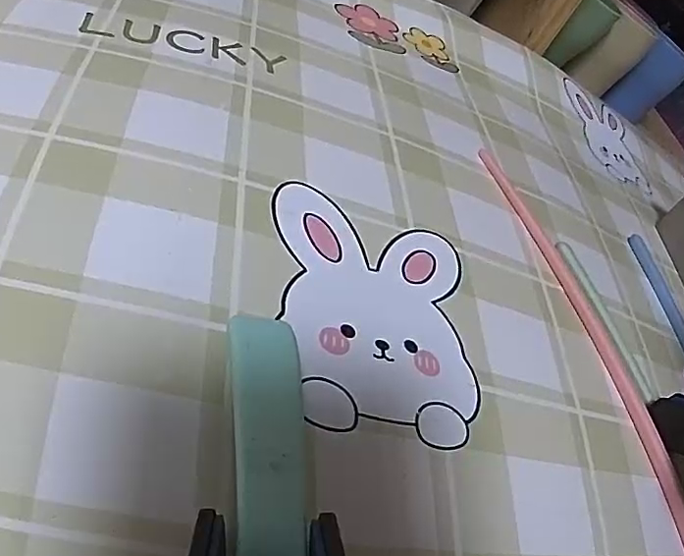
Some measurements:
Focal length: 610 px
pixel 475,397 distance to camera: 18.5 cm
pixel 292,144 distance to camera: 22.4 cm
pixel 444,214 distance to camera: 24.0 cm
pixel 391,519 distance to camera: 14.4 cm
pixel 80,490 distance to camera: 11.4 cm
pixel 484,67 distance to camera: 37.4 cm
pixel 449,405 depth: 17.8 cm
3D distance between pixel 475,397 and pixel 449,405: 1.2 cm
